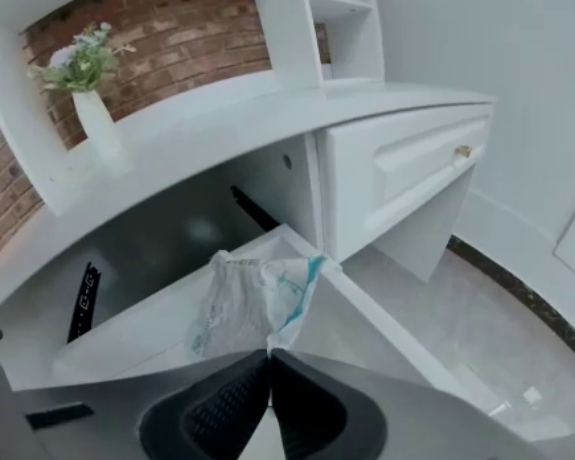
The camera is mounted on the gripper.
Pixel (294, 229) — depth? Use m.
From where the picture was taken, pixel (294, 229) is about 0.244m away.

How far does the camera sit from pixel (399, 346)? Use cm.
From the lens, pixel (399, 346) is about 12.0cm away.

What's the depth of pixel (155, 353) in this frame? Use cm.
From the viewpoint of this photo, pixel (155, 353) is 17.9cm away.

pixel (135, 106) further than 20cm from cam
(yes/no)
yes

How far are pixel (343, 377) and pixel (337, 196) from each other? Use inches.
Straight-line distance, pixel (343, 377) to pixel (337, 196): 5.5in.

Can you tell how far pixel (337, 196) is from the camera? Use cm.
The range from the camera to pixel (337, 196) is 17.3cm.

